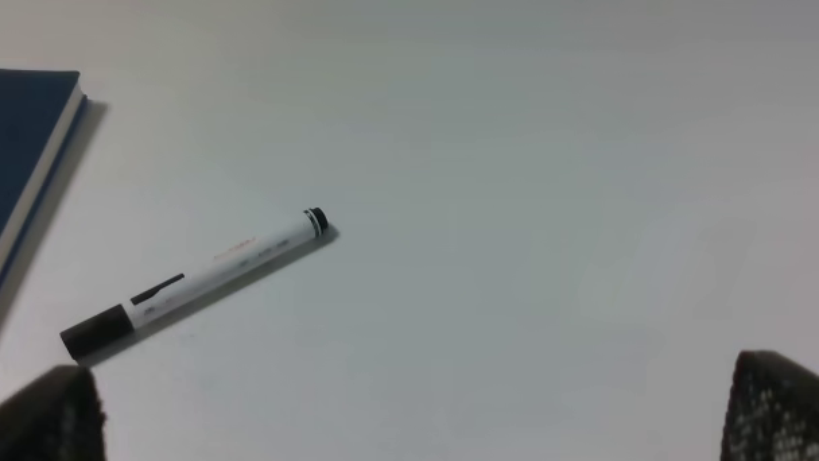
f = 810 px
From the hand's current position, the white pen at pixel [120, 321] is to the left.
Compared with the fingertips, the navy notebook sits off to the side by twenty-two centimetres left.
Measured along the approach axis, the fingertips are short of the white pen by twenty-five centimetres.
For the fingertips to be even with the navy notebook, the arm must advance thirty-six centimetres.
